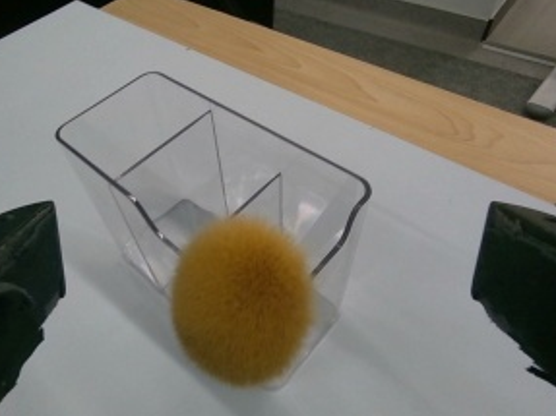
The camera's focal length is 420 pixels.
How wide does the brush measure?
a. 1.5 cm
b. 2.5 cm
b

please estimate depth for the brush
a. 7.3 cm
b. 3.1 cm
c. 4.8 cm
a

